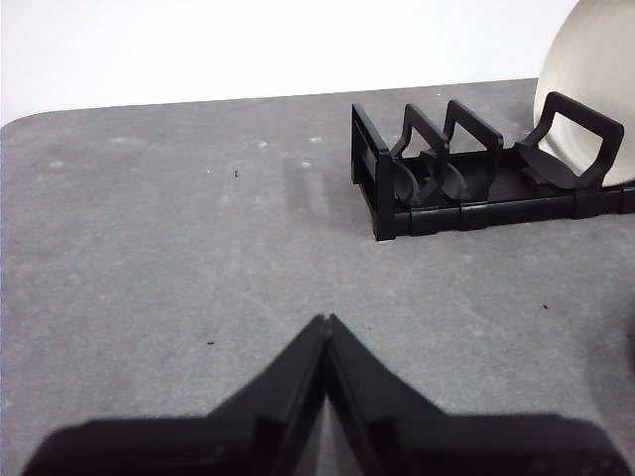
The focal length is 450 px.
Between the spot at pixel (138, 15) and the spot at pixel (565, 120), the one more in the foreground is the spot at pixel (565, 120).
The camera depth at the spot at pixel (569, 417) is 9.3 inches.
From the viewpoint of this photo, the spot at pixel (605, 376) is 10.1 inches away.
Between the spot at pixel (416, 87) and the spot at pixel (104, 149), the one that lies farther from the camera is the spot at pixel (416, 87).
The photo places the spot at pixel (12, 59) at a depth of 26.5 inches.
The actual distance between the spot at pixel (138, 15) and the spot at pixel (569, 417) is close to 28.3 inches.
